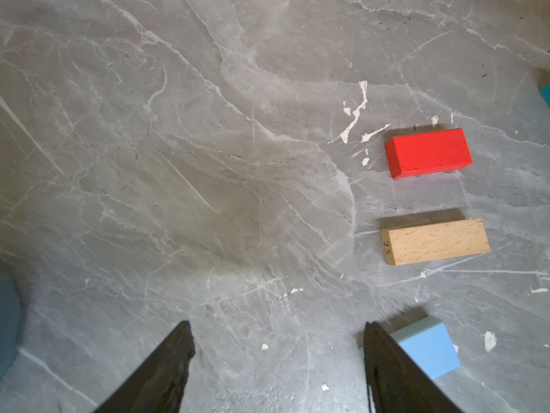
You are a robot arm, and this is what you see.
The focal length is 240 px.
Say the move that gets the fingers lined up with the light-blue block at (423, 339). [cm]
Correction is 10.2 cm right and 6.3 cm down.
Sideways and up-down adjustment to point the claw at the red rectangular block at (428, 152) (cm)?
Approximately 12.2 cm right and 3.5 cm up.
